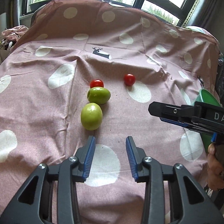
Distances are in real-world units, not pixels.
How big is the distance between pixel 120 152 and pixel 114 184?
0.053 metres

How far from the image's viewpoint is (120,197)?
95 millimetres

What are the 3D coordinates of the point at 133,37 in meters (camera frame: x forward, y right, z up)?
(0.389, 0.099, 0.343)

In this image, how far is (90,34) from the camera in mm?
368

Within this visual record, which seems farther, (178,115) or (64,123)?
(64,123)

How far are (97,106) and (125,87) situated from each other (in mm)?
111

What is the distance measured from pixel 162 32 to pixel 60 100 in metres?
0.627

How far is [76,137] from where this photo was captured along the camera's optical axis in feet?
0.503

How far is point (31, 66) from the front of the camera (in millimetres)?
207

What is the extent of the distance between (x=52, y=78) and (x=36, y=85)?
45 millimetres

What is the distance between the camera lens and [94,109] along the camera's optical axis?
15.4 cm

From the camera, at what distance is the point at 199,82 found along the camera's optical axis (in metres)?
0.425

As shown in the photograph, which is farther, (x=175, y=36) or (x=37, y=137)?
(x=175, y=36)

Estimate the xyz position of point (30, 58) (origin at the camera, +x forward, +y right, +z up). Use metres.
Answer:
(0.222, -0.250, 0.164)

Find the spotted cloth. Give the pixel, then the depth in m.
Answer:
(42, 103), 0.165 m

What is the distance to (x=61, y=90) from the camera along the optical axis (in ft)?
0.533

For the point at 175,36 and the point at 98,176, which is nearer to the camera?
the point at 98,176

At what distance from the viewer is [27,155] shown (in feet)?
0.332
